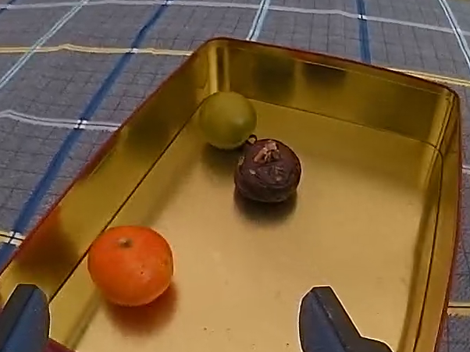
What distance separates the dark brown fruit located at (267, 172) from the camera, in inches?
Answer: 10.4 in.
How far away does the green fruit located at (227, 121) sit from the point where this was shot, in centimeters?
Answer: 29.2 cm.
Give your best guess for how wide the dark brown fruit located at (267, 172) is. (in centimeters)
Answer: 3.7 cm.
